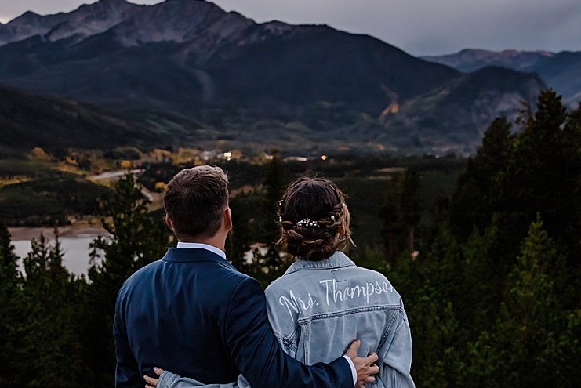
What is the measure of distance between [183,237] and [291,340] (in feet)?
1.97

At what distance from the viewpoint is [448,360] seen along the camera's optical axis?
12.0 metres

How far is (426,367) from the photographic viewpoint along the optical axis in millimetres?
13657

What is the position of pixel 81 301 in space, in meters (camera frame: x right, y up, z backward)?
(-5.07, -2.64, -19.33)

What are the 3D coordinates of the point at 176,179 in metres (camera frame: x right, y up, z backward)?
(-0.46, 0.05, -3.21)

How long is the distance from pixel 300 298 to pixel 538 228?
1779 centimetres

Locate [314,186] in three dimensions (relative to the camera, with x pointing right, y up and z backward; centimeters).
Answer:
(10, 2, -335)

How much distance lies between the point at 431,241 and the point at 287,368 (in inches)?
1610

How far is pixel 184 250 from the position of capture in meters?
3.19

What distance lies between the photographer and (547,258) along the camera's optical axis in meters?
21.3

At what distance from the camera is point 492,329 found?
1948 centimetres

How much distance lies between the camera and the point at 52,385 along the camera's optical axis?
17.1 m

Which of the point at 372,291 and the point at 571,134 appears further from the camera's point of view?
the point at 571,134

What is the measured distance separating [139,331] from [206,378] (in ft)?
1.10

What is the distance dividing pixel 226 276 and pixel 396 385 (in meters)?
0.87

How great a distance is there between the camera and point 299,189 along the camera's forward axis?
335 cm

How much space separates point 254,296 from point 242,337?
0.16 m

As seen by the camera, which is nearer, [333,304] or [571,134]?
[333,304]

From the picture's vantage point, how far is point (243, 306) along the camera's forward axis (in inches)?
119

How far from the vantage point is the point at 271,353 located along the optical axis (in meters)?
2.94
